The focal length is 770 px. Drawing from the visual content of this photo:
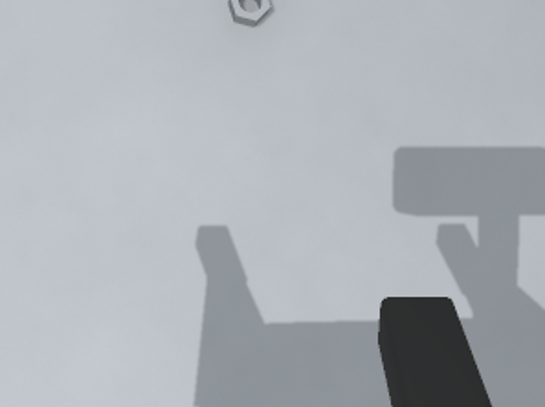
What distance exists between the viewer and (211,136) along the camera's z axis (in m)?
0.330

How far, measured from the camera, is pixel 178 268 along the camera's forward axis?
320 mm

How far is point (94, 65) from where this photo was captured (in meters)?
0.325

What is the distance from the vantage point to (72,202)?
31.6 cm

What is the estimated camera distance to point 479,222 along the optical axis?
34.6 centimetres

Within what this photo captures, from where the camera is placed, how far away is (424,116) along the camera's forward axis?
34.8 cm
